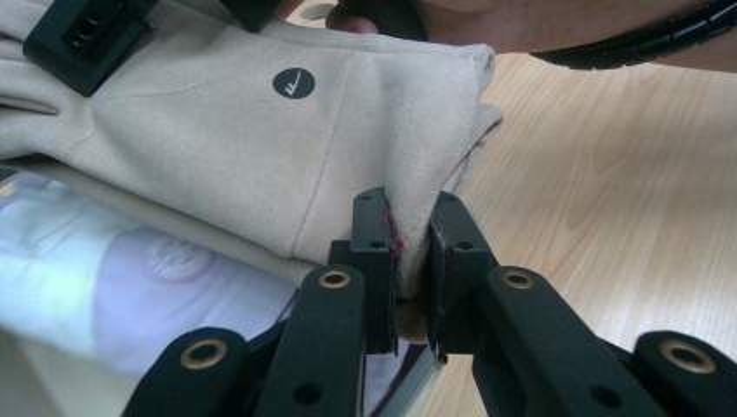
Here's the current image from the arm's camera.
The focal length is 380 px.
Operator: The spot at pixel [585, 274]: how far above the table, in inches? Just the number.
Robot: 0.0
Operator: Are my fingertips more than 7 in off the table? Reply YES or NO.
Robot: NO
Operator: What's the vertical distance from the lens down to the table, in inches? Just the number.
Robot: 8.5
